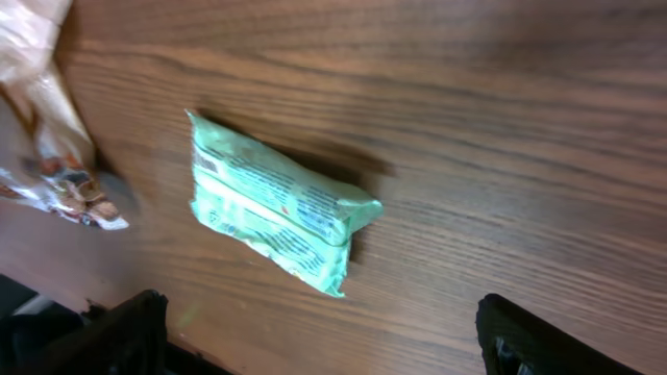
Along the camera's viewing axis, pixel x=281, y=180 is 7.0 in out.
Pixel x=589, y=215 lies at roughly 5.7 in from the camera.
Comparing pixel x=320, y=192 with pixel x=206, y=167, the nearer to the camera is pixel x=320, y=192.
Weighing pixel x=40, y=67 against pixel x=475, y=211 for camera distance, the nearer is pixel x=475, y=211.
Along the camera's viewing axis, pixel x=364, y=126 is 6.7 in out.
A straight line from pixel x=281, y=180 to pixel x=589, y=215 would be 5.6 in long.
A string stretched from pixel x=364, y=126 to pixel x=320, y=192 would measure 1.6 in.
